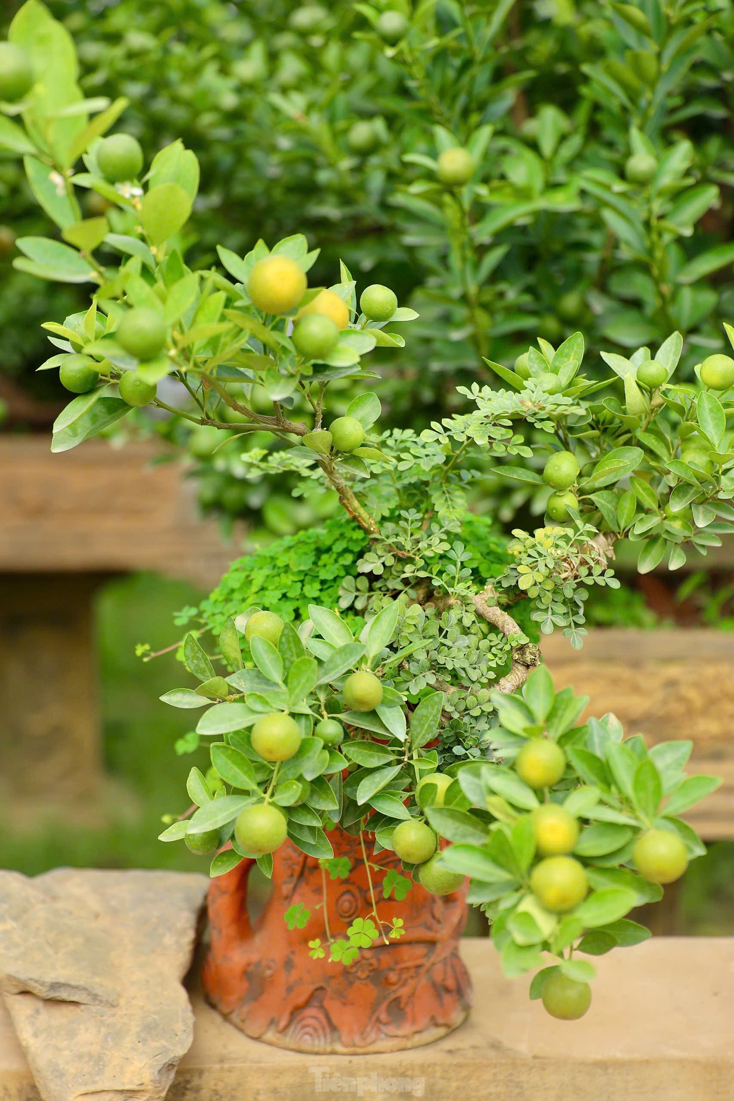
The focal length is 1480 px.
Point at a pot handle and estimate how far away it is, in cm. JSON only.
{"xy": [230, 904], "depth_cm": 91.6}
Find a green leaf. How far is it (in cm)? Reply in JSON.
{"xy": [474, 863], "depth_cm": 67.7}
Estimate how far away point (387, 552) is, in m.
0.854
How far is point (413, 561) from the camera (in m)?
0.864
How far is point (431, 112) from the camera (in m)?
1.161
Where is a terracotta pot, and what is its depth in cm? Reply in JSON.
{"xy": [333, 990], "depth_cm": 86.6}
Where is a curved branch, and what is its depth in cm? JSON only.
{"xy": [508, 630], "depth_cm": 81.3}
